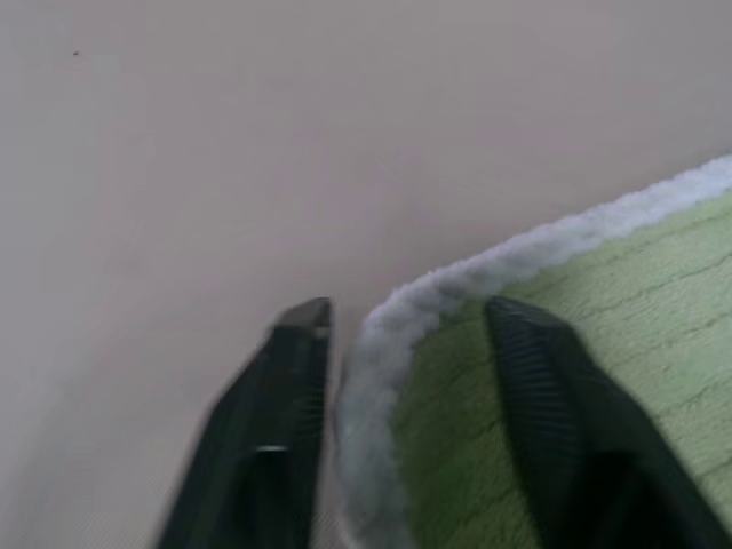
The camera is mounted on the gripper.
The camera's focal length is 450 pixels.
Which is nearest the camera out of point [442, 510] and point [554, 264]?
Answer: point [442, 510]
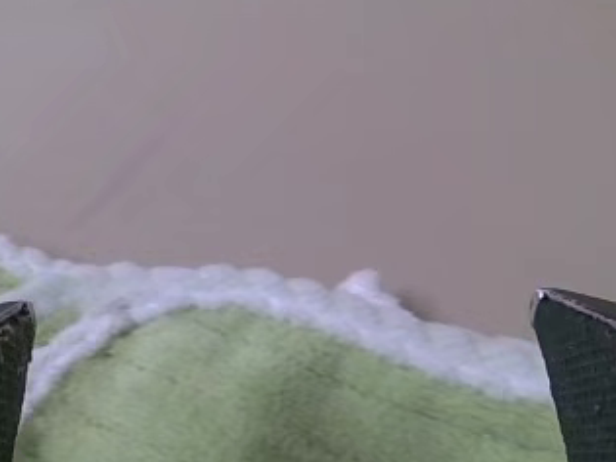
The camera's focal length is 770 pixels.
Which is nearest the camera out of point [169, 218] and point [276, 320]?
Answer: point [276, 320]
